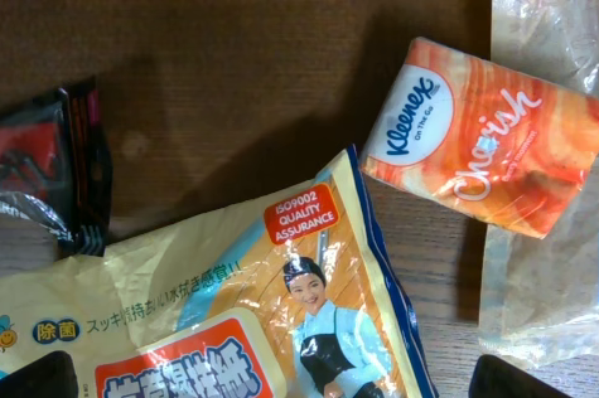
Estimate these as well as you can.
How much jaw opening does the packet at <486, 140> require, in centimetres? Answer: 5.2 cm.
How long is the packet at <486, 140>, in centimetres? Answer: 7.4 cm.
